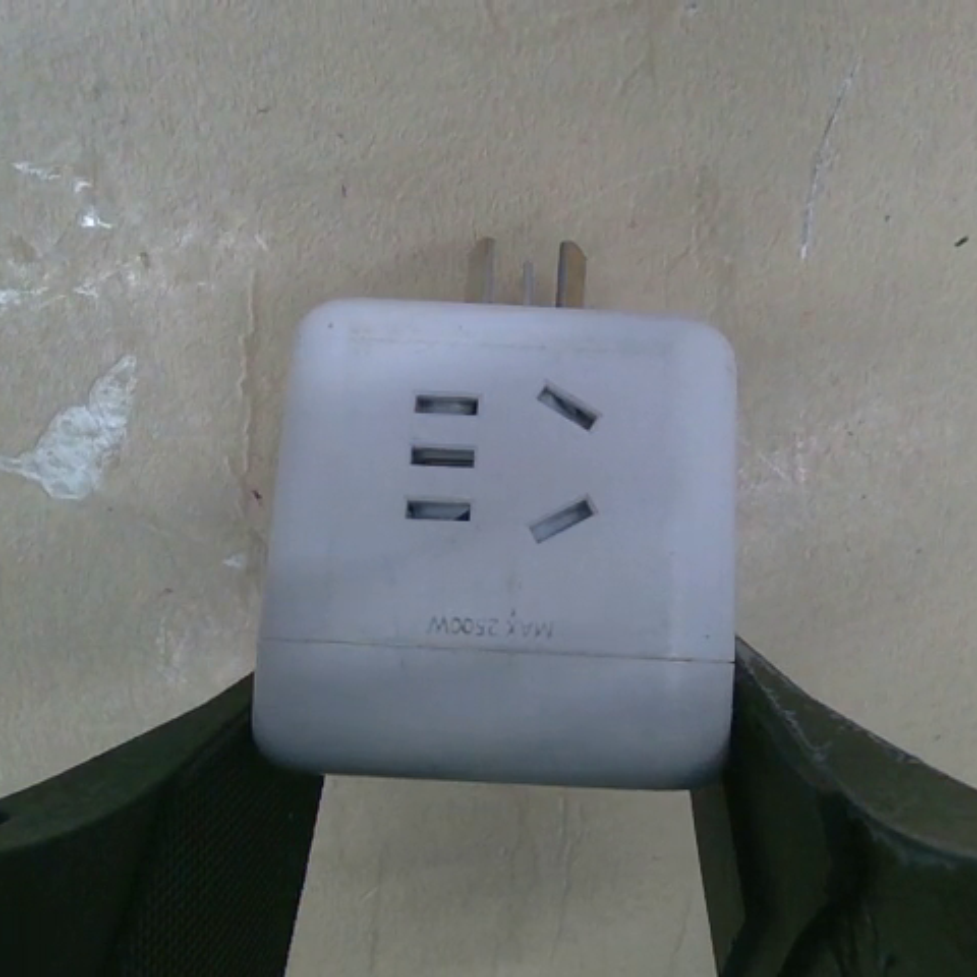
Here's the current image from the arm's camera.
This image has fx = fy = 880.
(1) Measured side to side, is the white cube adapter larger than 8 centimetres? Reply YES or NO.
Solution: NO.
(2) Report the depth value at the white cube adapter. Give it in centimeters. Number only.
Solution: 9.8
